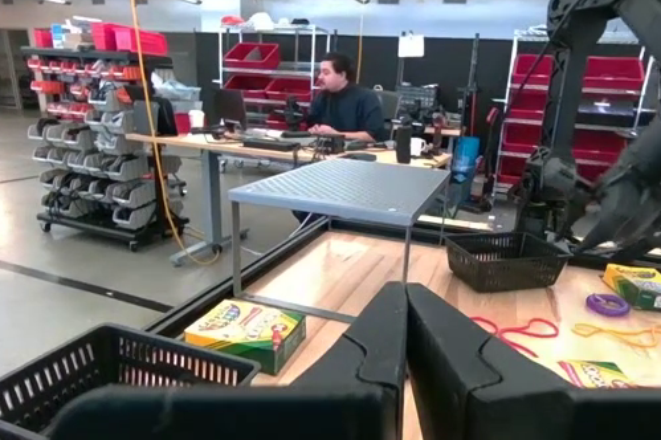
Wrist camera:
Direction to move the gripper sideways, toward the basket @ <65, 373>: left.
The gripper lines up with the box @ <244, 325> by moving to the left.
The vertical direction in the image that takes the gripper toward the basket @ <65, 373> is down.
